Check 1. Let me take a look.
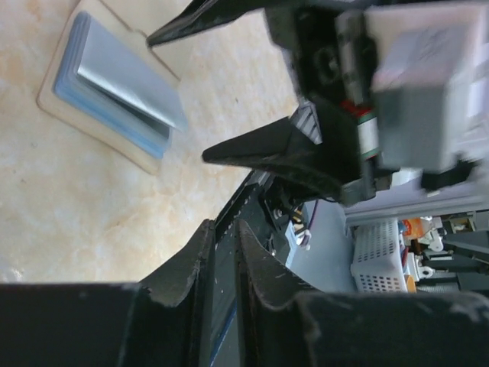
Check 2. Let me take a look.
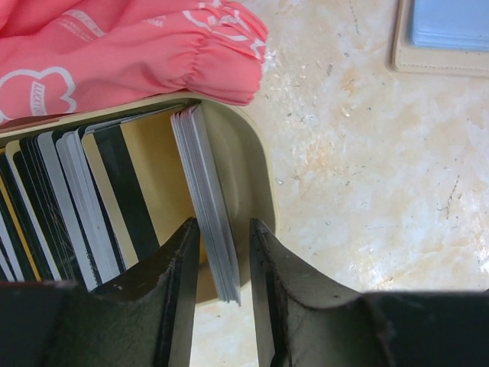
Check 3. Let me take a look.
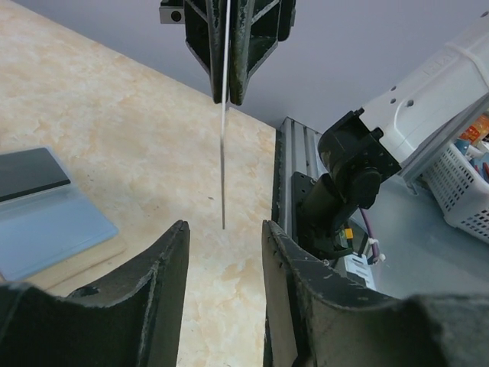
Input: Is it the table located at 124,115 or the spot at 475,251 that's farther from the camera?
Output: the spot at 475,251
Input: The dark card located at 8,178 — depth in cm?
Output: 28.3 cm
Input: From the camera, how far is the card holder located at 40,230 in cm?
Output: 26.7 cm
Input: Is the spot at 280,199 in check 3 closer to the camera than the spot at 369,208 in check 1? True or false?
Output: true
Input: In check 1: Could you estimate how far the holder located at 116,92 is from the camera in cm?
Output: 21.6 cm
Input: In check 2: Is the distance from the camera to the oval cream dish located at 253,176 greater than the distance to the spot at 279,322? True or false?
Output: true
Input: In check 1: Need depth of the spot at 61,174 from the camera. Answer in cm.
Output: 19.2 cm
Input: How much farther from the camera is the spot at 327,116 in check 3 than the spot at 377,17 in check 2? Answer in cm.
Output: 52.8 cm
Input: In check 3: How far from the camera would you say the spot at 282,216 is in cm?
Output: 45.3 cm
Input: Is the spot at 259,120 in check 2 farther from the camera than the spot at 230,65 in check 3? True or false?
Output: true
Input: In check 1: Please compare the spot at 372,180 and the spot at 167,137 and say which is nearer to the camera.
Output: the spot at 372,180
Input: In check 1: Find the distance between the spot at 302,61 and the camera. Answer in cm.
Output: 20.7 cm
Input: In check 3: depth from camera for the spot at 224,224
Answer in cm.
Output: 38.8 cm
